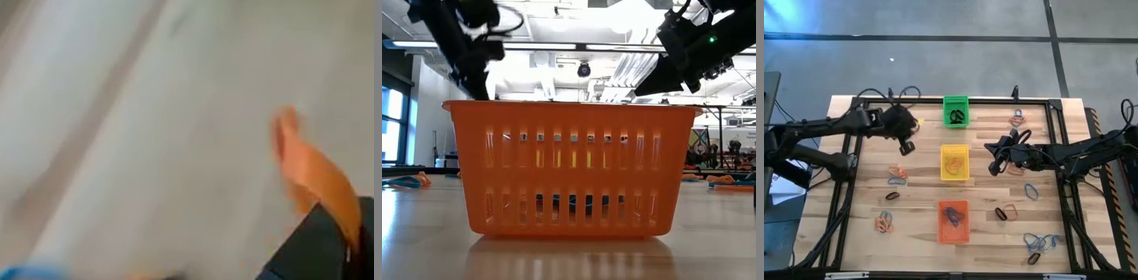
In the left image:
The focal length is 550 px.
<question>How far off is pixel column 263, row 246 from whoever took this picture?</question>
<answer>9.6 in</answer>
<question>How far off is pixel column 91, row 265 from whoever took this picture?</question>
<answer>10.5 in</answer>
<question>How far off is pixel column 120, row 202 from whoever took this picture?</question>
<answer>10.6 in</answer>
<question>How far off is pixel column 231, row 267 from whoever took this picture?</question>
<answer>9.7 in</answer>
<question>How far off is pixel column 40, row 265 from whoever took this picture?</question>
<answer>10.8 in</answer>
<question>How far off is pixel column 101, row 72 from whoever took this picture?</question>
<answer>11.3 in</answer>
